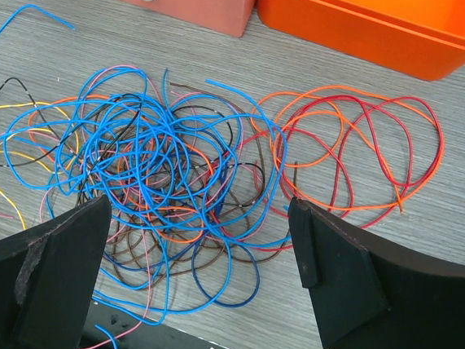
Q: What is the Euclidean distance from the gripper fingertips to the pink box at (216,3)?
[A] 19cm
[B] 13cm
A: A
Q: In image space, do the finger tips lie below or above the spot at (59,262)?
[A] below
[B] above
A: B
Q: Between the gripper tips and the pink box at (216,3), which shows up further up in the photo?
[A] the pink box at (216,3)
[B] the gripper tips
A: A
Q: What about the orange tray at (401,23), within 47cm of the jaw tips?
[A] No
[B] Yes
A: B
